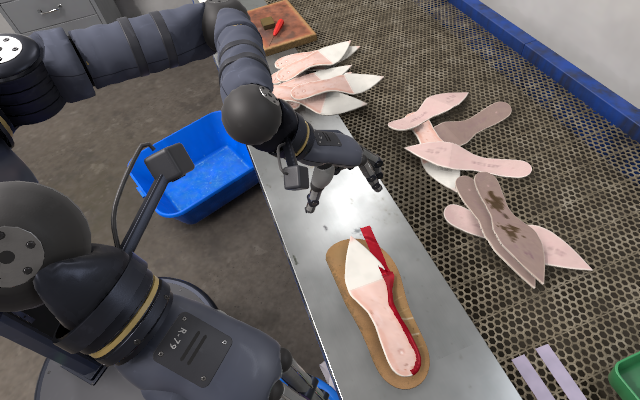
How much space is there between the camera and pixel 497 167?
81.6 cm

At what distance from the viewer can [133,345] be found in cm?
23.1

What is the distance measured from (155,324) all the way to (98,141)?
2210mm

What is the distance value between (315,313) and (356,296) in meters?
0.075

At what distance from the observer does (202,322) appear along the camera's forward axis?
262 millimetres

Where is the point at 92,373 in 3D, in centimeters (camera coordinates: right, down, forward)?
(-61.3, 46.8, 106.4)

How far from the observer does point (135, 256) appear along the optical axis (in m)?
0.250

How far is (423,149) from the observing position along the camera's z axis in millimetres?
846

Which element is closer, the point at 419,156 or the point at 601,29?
the point at 419,156

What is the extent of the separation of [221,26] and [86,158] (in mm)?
1780

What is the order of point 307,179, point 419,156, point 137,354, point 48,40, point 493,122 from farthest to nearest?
point 493,122, point 419,156, point 48,40, point 307,179, point 137,354

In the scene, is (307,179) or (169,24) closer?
(307,179)

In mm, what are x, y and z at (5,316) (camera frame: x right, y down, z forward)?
(-637, 236, 800)

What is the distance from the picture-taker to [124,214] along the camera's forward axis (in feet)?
5.837

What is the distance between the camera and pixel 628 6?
0.847m

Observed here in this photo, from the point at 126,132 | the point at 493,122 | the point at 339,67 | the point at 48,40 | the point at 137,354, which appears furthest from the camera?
the point at 126,132

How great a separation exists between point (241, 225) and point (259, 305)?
1.243ft

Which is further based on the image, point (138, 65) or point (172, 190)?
point (172, 190)

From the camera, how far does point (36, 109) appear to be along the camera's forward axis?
58.1 cm

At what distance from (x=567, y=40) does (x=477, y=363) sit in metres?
0.880

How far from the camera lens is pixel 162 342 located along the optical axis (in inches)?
9.73

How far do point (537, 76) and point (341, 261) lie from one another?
0.713 meters

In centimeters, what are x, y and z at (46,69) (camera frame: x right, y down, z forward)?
(-39.3, -18.8, 56.8)
